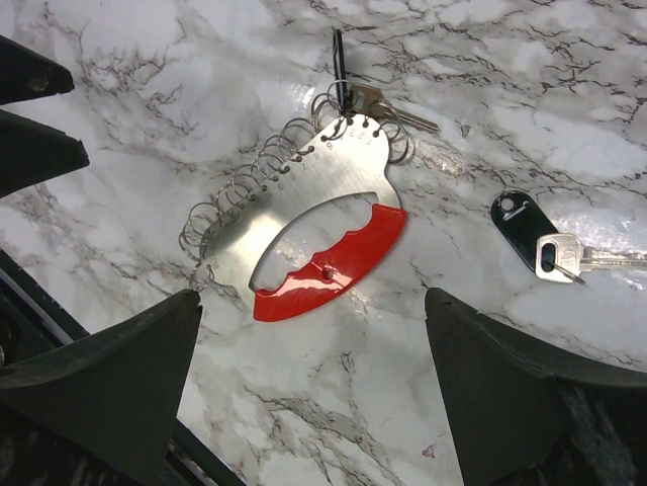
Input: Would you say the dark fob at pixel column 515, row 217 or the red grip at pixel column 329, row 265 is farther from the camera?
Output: The more distant is the red grip.
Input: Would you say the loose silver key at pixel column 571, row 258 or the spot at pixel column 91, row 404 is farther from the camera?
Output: The more distant is the loose silver key at pixel column 571, row 258.
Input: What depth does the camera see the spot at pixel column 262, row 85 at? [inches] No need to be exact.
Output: Roughly 10 inches from the viewpoint.
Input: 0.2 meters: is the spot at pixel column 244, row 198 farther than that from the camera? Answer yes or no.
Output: Yes
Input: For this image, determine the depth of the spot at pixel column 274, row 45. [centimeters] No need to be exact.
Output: I'd estimate 26 centimeters.
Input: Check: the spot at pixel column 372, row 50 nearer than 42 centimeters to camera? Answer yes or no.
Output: Yes
